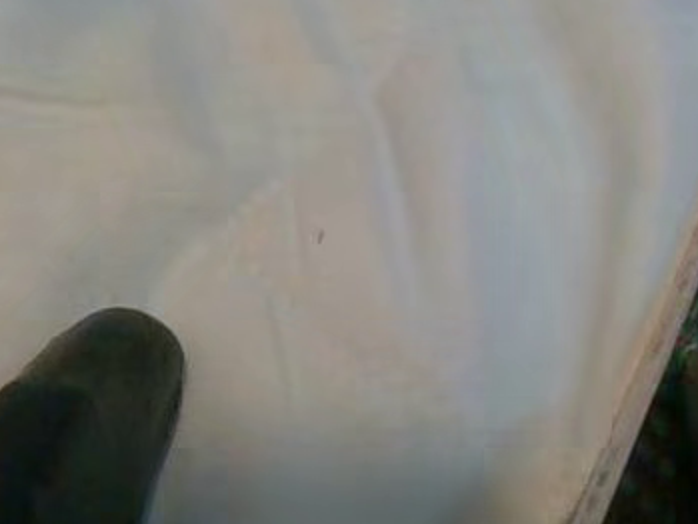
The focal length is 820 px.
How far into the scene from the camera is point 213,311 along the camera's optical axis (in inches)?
4.43

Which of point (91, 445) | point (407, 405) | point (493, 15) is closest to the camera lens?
point (91, 445)

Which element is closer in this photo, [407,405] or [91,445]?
[91,445]

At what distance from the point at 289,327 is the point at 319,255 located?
0.040 feet

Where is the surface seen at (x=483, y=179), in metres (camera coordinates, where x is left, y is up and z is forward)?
(-0.021, 0.013, 0.126)

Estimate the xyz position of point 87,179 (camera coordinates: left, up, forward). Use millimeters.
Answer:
(38, 12, 120)

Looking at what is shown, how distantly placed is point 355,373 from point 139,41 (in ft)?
0.22

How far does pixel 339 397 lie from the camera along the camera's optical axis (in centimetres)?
10.7

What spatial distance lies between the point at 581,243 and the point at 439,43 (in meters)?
0.04

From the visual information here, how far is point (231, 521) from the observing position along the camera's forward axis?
0.10 m

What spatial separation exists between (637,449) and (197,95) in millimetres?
83

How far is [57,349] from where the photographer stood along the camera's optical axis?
0.09 metres

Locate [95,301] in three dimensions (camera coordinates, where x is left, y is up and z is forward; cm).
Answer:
(3.5, -0.5, 11.2)

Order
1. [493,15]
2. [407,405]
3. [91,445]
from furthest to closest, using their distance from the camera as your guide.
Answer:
[493,15] → [407,405] → [91,445]

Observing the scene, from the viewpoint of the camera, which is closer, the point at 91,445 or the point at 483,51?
the point at 91,445

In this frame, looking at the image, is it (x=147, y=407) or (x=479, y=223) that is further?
(x=479, y=223)

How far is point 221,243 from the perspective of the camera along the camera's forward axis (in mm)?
118

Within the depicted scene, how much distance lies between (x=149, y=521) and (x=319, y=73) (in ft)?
0.24

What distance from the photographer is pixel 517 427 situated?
0.346 feet

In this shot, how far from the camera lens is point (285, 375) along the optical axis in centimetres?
10.9

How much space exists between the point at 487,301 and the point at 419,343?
0.039ft

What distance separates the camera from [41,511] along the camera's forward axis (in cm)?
6.4

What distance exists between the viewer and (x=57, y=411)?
7.2cm
